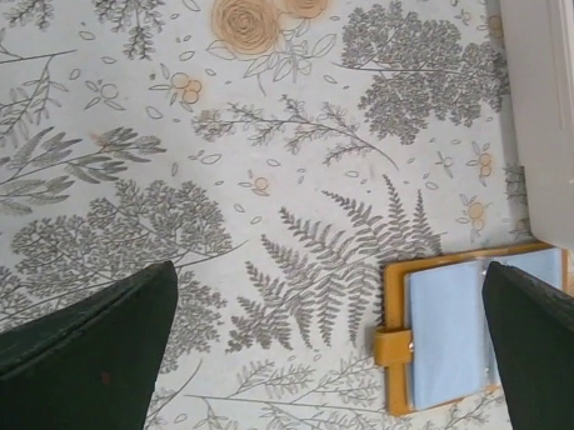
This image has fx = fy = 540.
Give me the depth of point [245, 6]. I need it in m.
0.307m
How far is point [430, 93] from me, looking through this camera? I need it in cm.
34.9cm
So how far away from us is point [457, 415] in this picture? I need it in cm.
37.4cm
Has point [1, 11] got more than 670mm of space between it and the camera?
no
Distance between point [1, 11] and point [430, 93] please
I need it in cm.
24.6cm
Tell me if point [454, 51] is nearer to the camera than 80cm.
yes
